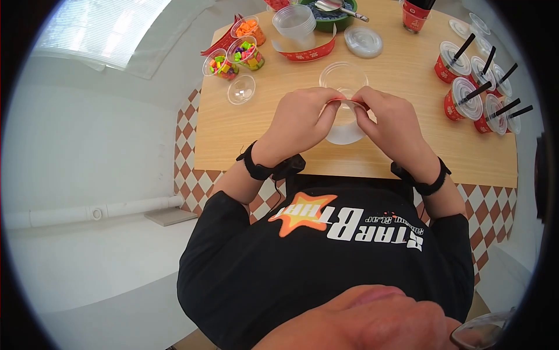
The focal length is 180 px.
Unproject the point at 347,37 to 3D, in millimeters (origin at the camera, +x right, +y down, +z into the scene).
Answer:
(184, -359, 323)

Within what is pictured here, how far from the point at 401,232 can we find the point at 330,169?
0.239 meters

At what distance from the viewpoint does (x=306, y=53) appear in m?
0.355

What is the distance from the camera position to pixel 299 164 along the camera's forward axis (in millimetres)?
292

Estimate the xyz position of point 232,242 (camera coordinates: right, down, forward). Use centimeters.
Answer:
(-5.9, 8.8, 22.9)

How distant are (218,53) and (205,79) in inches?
5.33

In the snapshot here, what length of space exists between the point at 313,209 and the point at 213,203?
18.8 centimetres

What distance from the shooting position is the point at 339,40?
0.353 m

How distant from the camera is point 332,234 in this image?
0.227 metres

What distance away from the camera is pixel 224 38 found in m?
0.449

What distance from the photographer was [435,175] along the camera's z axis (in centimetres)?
18.5

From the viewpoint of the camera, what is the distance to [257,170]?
0.272 metres

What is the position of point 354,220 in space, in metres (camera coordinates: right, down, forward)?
(0.112, 0.060, 0.235)

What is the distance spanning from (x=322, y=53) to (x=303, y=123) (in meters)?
0.298

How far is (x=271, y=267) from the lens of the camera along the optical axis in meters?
0.197

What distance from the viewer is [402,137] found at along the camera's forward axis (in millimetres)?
172
